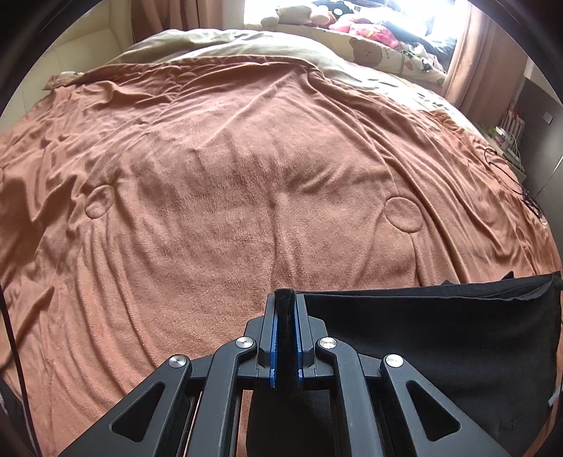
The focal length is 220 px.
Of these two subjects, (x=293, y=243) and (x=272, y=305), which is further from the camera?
(x=293, y=243)

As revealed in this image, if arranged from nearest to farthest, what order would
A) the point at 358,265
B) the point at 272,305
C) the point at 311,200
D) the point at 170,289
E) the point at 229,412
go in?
the point at 229,412 < the point at 272,305 < the point at 170,289 < the point at 358,265 < the point at 311,200

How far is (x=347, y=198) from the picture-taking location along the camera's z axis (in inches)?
9.21

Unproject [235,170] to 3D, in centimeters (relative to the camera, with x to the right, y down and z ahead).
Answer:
(-5.3, -8.3, 22.8)

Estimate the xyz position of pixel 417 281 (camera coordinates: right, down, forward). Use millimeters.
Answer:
(140, 38, 193)

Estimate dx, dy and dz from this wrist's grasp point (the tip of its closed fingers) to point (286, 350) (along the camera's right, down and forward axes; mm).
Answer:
(2, 16, -35)

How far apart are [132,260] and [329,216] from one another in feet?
0.674

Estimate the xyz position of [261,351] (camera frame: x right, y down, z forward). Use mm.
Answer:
(-8, 40, 74)

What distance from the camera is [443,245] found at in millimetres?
209

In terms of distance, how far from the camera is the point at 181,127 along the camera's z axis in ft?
0.877

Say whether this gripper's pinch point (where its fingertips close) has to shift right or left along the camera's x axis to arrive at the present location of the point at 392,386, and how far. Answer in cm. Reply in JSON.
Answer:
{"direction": "right", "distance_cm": 3.6}

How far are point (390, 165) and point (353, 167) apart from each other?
0.067 m

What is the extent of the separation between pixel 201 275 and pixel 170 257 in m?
0.036

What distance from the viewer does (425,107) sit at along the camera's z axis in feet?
1.691

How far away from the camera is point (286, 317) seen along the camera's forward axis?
10.6cm

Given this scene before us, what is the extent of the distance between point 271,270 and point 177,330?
96 mm

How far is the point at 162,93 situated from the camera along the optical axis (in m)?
0.337

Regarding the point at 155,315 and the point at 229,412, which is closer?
the point at 229,412

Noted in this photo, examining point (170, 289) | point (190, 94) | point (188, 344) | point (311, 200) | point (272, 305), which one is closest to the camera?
point (272, 305)

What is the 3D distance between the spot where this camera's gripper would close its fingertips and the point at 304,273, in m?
0.061

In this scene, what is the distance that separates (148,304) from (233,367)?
0.458ft

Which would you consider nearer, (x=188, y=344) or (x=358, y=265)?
(x=188, y=344)

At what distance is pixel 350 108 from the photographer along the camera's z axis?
14.14 inches

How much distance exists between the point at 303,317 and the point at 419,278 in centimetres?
16.6

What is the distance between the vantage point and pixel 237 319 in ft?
0.538

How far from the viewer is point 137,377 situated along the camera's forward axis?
122 mm

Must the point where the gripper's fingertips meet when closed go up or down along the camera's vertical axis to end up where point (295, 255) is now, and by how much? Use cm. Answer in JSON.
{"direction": "up", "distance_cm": 2.5}
